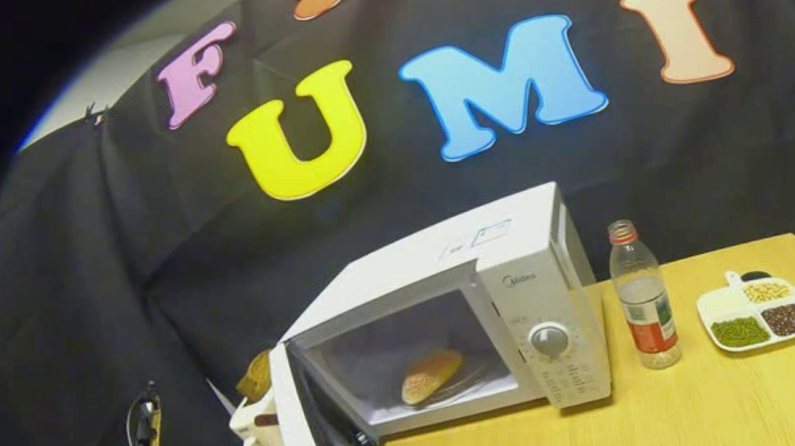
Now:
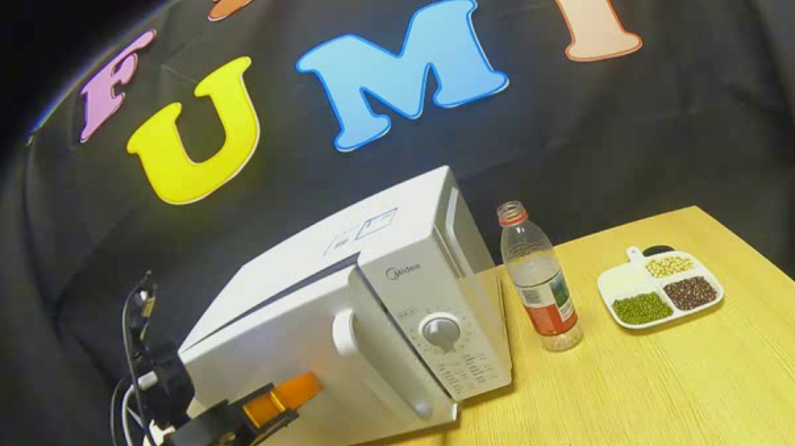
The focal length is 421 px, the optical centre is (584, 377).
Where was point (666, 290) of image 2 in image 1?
[764, 315]
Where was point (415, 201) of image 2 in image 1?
[528, 214]
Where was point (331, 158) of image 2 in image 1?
[437, 166]
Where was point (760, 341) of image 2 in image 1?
out of view
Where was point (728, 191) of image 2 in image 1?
out of view
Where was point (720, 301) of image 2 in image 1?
out of view
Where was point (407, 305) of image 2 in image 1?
[520, 313]
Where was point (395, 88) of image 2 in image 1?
[498, 102]
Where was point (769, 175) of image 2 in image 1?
out of view
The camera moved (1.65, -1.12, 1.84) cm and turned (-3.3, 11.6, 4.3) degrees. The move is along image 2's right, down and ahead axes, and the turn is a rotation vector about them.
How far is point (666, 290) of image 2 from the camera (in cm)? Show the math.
In image 1: (764, 315)
Lens distortion: too large to triangulate
Depth by eye: about 55.2 cm
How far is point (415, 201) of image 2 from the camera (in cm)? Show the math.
In image 1: (528, 214)
Lens distortion: too large to triangulate
Depth by eye: about 41.5 cm
